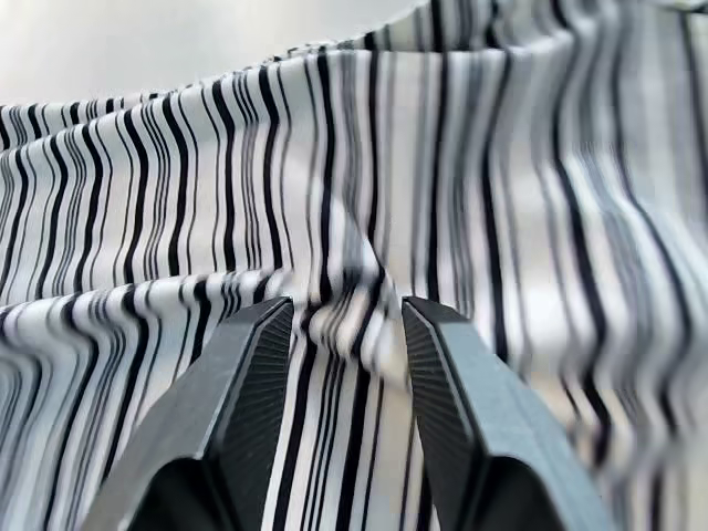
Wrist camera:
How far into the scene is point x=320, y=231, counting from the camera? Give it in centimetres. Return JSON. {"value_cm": 13.4}
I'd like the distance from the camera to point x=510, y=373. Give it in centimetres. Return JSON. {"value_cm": 6.5}
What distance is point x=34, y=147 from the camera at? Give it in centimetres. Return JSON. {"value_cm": 16.9}
